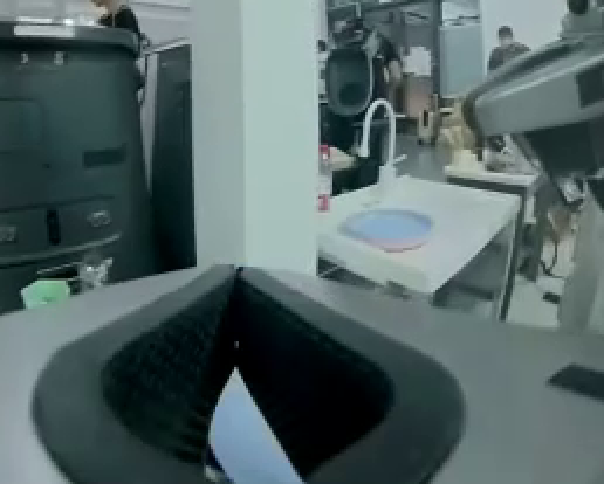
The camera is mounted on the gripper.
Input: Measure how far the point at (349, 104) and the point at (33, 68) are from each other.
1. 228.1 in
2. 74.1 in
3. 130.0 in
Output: 2. 74.1 in
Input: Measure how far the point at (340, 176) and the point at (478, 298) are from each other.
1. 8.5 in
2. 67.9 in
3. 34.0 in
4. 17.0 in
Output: 3. 34.0 in
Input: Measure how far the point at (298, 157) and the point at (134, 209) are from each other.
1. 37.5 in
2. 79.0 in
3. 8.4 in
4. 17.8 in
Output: 4. 17.8 in
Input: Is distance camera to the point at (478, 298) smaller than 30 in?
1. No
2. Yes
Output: 1. No
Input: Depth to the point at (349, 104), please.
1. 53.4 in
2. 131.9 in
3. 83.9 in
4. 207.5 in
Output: 3. 83.9 in
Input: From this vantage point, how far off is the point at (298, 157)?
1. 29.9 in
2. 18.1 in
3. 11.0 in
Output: 1. 29.9 in
